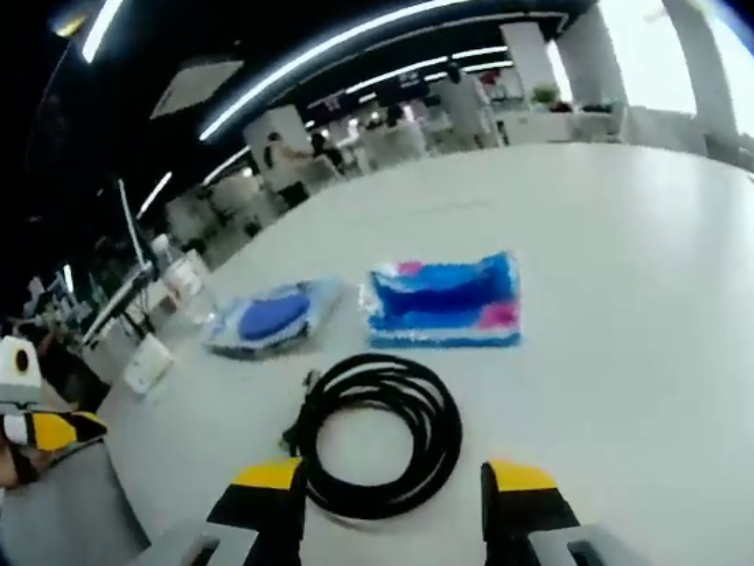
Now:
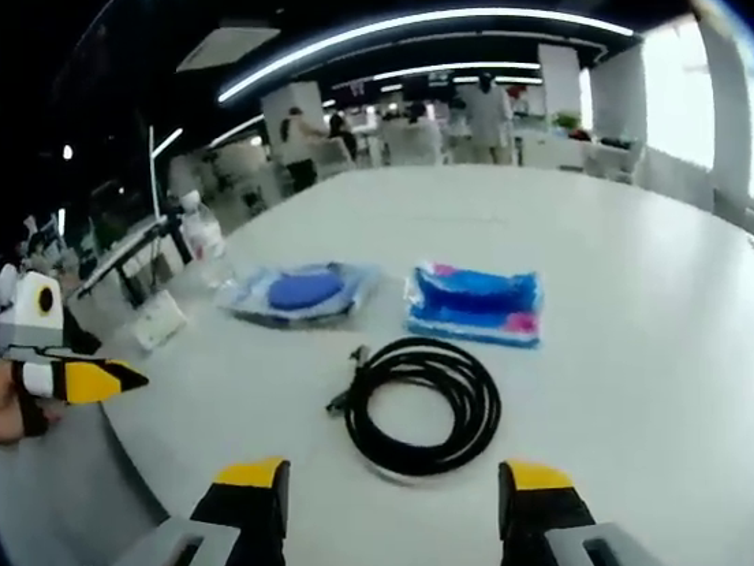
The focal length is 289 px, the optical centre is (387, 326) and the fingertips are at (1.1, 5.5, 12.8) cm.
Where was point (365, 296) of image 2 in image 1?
[323, 312]
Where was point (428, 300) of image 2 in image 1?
[388, 306]
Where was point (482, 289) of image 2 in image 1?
[449, 282]
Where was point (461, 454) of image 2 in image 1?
[419, 489]
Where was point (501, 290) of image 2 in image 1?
[469, 279]
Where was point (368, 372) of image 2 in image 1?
[317, 400]
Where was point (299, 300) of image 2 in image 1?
[267, 326]
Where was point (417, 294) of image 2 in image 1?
[374, 302]
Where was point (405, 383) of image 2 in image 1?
[359, 407]
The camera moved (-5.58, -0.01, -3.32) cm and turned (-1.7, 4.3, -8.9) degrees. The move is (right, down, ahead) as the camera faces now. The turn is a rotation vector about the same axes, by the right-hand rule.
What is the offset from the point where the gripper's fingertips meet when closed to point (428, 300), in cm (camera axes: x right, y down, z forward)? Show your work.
In image 1: (388, 306)
Lens distortion: small
With the camera's turn undone = (388, 306) rotated by (1.7, -4.3, 8.9) degrees = (370, 296)
Parallax in x = 370 - 428 = -58 px
Pixels from centre = 370 - 387 = -17 px
Depth = (focal length × move right - pixels from centre × move ahead) / parallax = (289 × (-5.58) - (-17) × (-3.32)) / (-58) = (-1612.62 - 56.44) / (-58) = -1669.06 / (-58) = 28.8 cm
Right of the camera = (x - centre x) × depth / focal length = (428 - 387) × 28.8 / 289 = 4.1 cm
Down from the camera = (y - centre y) × depth / focal length = (300 - 326) × 28.8 / 289 = -2.6 cm
From the fingertips = (right, down, depth) - fingertips = (4.1, -2.6, 28.8) - (1.1, 5.5, 12.8) = (3.0, -8.1, 16.0) cm
Would the fingertips close on that exact spot? no
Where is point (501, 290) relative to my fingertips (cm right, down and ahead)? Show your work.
In image 1: (469, 279)
Lens distortion: too large to triangulate
Depth ≈ 26.4 cm
Right of the camera ≈ 11.1 cm
Down from the camera ≈ -3.5 cm
From the fingertips = (right, down, depth) - fingertips = (11.1, -3.5, 26.4) - (1.1, 5.5, 12.8) = (10.0, -9.0, 13.6) cm
Would the fingertips close on that exact spot? no
